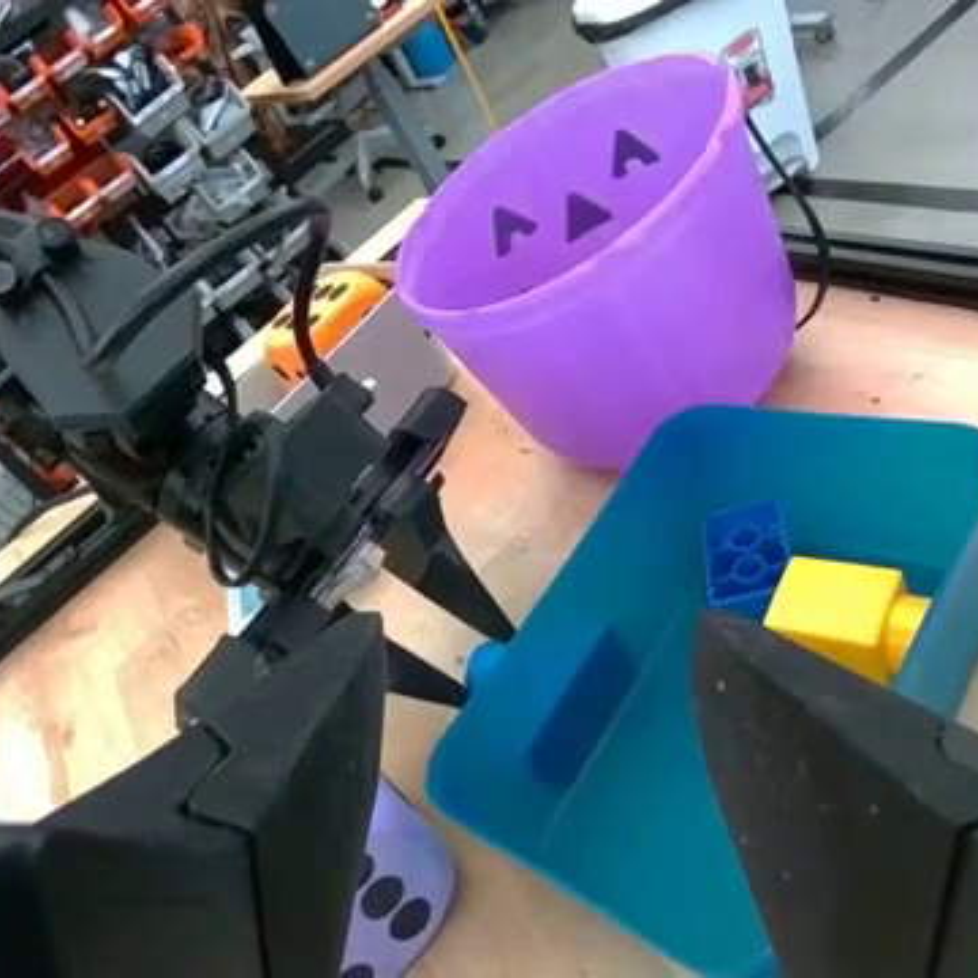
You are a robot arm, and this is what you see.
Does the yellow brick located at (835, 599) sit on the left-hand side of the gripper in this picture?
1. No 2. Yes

1

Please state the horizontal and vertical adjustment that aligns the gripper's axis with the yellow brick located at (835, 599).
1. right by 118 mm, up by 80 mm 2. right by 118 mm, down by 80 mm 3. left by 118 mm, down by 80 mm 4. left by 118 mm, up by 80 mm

2

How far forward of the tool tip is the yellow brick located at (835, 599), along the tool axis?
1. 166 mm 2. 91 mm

1

